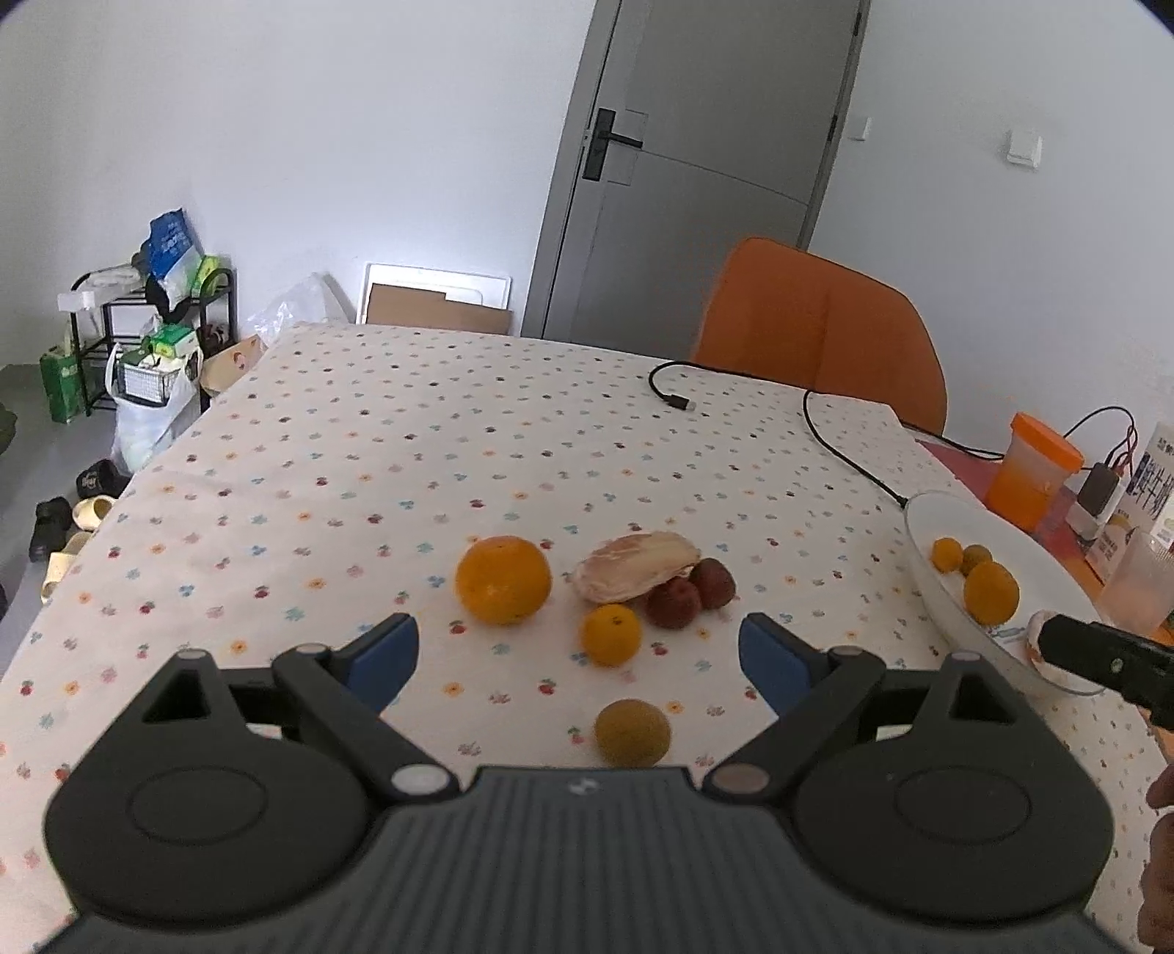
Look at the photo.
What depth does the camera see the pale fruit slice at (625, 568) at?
The camera is 24.0cm from the pale fruit slice at (625, 568).
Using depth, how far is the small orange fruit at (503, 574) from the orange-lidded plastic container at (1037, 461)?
Straight line: 55.6cm.
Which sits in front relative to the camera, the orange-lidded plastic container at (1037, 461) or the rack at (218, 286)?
Looks like the orange-lidded plastic container.
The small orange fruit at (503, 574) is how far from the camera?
21.3cm from the camera.
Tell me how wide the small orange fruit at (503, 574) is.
Roughly 4.0cm.
